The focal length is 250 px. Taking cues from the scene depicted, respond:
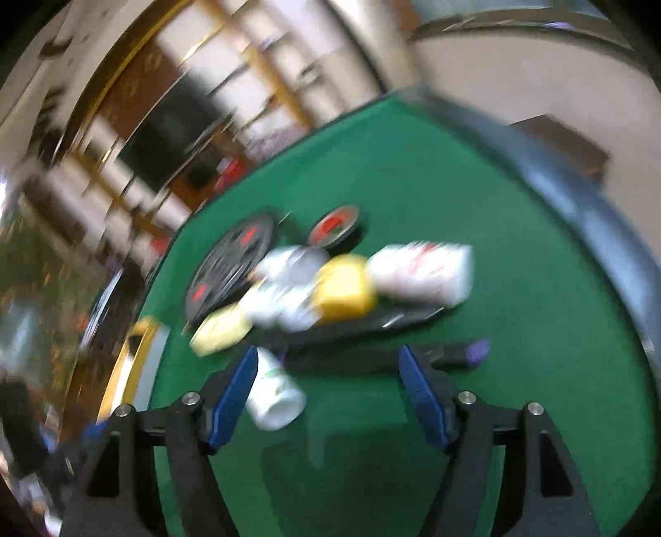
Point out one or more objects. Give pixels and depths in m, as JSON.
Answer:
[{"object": "white bottle", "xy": [275, 393], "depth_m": 0.162}, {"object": "yellow block", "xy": [345, 289], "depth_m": 0.183}, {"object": "red-topped round tin", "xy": [334, 225], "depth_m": 0.268}]

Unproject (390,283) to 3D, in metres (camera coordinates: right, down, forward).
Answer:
(0.041, 0.004, 0.169)

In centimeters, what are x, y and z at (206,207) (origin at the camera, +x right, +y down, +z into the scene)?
(-41.8, -24.0, 76.8)

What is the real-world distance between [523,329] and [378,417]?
0.11 m

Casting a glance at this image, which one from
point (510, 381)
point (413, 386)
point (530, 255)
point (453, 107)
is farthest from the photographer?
point (453, 107)

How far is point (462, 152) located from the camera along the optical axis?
0.833 feet

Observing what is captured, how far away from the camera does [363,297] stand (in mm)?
179

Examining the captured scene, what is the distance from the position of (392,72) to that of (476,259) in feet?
6.21

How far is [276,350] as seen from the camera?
20.3 centimetres

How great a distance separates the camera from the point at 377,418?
0.14 m

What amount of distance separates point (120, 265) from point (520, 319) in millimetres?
3941

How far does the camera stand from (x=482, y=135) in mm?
242

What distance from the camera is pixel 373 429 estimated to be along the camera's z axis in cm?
13.9

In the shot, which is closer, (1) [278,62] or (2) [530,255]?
(2) [530,255]

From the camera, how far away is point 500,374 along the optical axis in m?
0.12

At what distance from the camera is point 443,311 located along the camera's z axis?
16.2 cm

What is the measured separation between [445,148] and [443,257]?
0.22 metres

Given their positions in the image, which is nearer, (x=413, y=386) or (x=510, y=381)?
(x=413, y=386)
